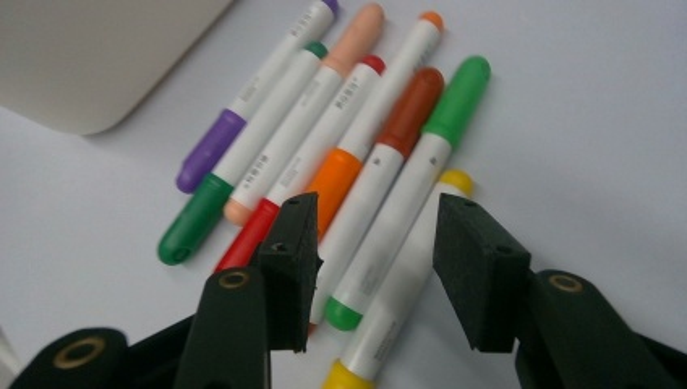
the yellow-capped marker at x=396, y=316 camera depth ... 135 millimeters
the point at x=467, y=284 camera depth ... 80 millimeters
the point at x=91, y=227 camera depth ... 195 millimeters
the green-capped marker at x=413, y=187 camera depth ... 150 millimeters
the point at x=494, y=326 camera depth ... 73 millimeters
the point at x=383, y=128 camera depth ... 164 millimeters
